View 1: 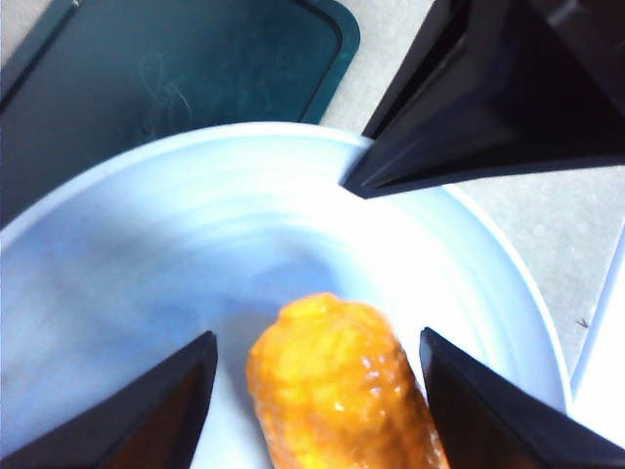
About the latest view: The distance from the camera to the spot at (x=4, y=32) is 254 mm.
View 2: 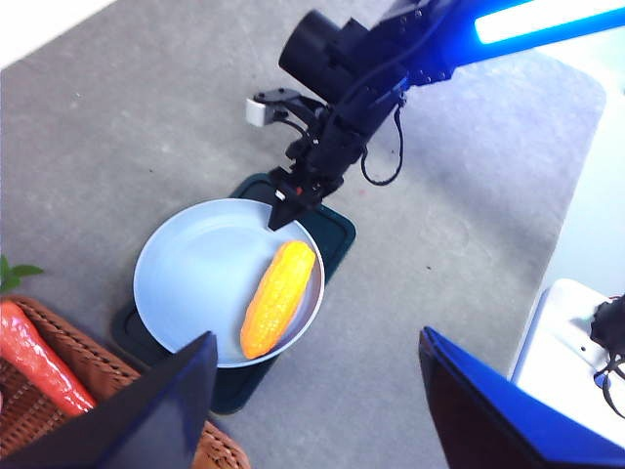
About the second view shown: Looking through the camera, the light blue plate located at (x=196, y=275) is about 513 mm away.
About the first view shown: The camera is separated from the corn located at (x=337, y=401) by 104 mm.
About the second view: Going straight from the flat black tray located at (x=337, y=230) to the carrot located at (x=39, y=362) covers 342 mm.
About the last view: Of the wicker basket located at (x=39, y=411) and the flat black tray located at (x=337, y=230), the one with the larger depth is the flat black tray.
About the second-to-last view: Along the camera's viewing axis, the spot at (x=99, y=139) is 254 mm out.
